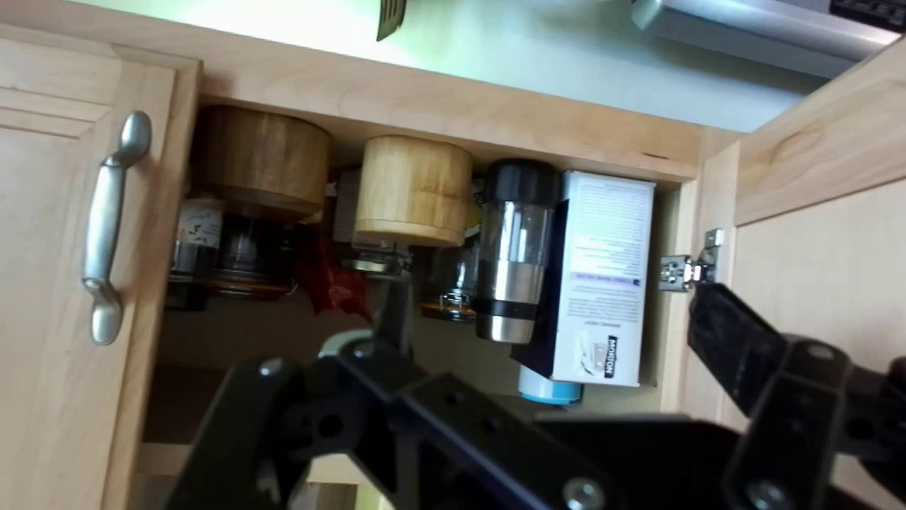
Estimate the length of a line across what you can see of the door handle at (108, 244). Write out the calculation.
True span ≈ 12.5 cm
Opposite edges: (93, 341), (129, 114)
Span in the image = √((129 - 93)² + (341 - 114)²) = 230 px
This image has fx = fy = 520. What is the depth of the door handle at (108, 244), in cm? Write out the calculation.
Depth = focal length × true span / span in the image = 520 × 12.5 / 230 = 28.3 cm
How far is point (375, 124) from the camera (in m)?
0.34
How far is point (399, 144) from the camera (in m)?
0.37
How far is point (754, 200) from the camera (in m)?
0.34
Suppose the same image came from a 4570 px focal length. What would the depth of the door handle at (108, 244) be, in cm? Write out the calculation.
Depth = focal length × true span / span in the image = 4570 × 12.5 / 230 = 248.4 cm
